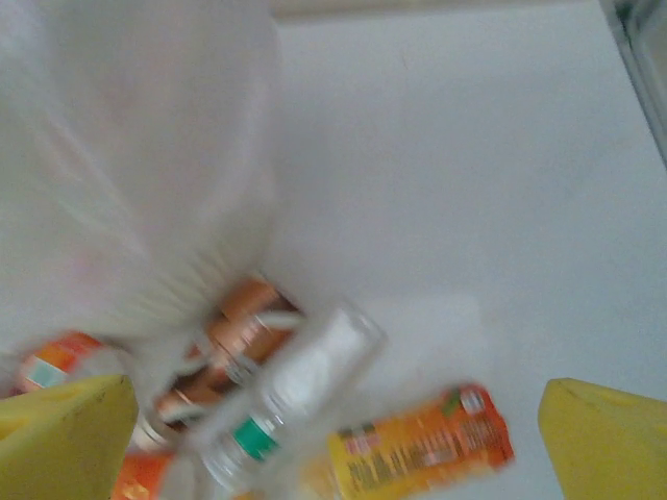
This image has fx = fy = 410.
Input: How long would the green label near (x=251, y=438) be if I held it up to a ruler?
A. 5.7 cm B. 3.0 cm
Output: B.
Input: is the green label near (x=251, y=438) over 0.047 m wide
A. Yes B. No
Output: B.
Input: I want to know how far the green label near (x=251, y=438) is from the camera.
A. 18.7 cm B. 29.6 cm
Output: B.
